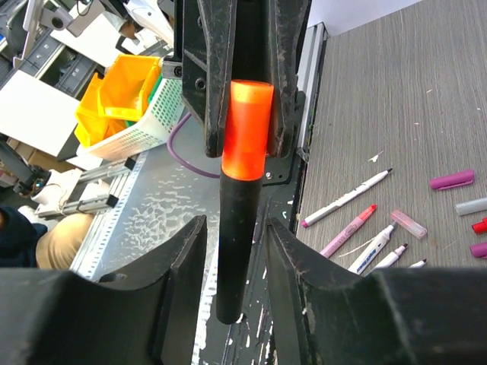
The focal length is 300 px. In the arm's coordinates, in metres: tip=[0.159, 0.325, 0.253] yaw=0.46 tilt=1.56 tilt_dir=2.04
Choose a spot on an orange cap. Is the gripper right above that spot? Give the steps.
Orange cap: pixel (251, 96)
Where the gripper would land: (357, 326)
Offset right in the image ≈ 0.042 m, after correcting for the viewing angle (in raw pixels, the point is left of the landing spot)
Offset up in the image ≈ 0.002 m
Image right, in the arm's axes = (cos(yaw), sin(yaw)) = (cos(0.46), sin(0.46)) = (0.896, 0.444)
Image up, in the arm's axes = (-sin(yaw), cos(yaw)) = (-0.444, 0.896)
Move = offset right · image right + offset up · image up = 0.042 · (0.896, 0.444) + 0.002 · (-0.444, 0.896) = (0.037, 0.020) m
New position = tip + move = (0.159, 0.325) + (0.037, 0.020) = (0.196, 0.345) m
Distance to move = √(0.037² + 0.020²) = 0.042 m
Lined up (within 0.02 m)? 0.042 ≥ 0.02, so no
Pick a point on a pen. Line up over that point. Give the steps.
Pen: pixel (323, 212)
Where the gripper would land: (357, 326)
Offset right in the image ≈ -0.009 m
Offset up in the image ≈ 0.142 m
Image right, in the arm's axes = (cos(yaw), sin(yaw)) = (cos(0.46), sin(0.46)) = (0.896, 0.444)
Image up, in the arm's axes = (-sin(yaw), cos(yaw)) = (-0.444, 0.896)
Move = offset right · image right + offset up · image up = -0.009 · (0.896, 0.444) + 0.142 · (-0.444, 0.896) = (-0.071, 0.123) m
New position = tip + move = (0.159, 0.325) + (-0.071, 0.123) = (0.088, 0.448) m
Distance to move = √((-0.071)² + 0.123²) = 0.142 m
Already lined up (within 0.02 m)? 0.142 ≥ 0.02, so no
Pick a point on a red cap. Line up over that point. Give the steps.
Red cap: pixel (479, 227)
Where the gripper would land: (357, 326)
Offset right in the image ≈ 0.138 m
Offset up in the image ≈ 0.069 m
Image right, in the arm's axes = (cos(yaw), sin(yaw)) = (cos(0.46), sin(0.46)) = (0.896, 0.444)
Image up, in the arm's axes = (-sin(yaw), cos(yaw)) = (-0.444, 0.896)
Move = offset right · image right + offset up · image up = 0.138 · (0.896, 0.444) + 0.069 · (-0.444, 0.896) = (0.093, 0.123) m
New position = tip + move = (0.159, 0.325) + (0.093, 0.123) = (0.252, 0.448) m
Distance to move = √(0.093² + 0.123²) = 0.154 m
Already lined up (within 0.02 m)? 0.154 ≥ 0.02, so no
